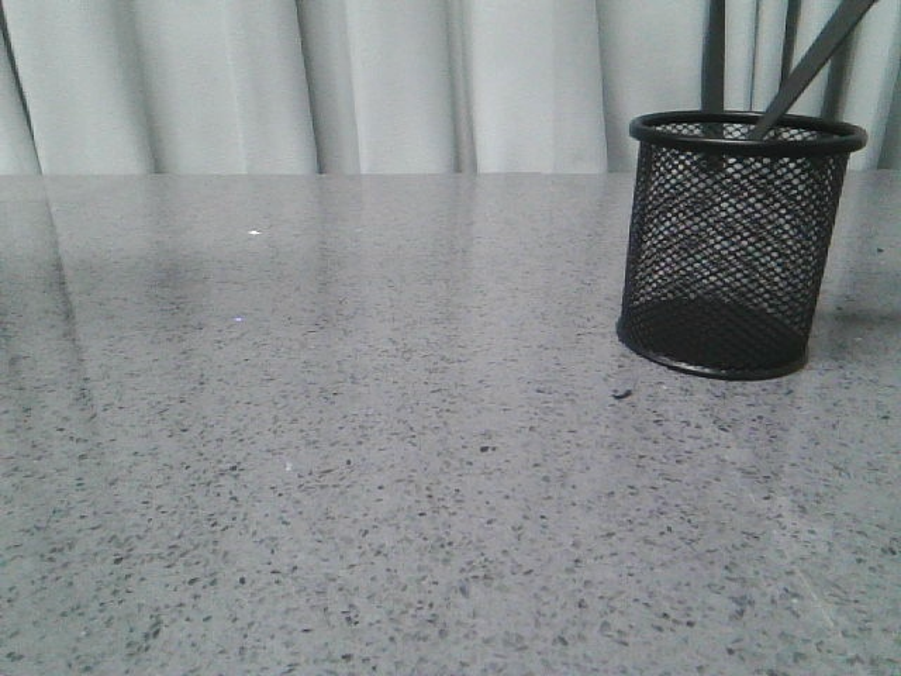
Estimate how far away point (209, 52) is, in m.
0.675
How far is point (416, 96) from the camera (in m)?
0.647
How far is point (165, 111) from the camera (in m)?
0.697
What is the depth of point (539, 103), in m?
0.644
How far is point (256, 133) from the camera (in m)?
0.656
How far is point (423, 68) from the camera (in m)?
0.639
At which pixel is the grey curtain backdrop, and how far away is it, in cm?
(87, 86), 63.7 cm
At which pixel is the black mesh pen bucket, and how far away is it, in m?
(731, 211), 0.261 m
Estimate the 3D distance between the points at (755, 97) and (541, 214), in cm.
22.9
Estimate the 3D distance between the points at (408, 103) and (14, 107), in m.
0.367
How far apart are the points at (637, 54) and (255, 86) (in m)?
0.366
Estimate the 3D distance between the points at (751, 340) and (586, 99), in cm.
42.6
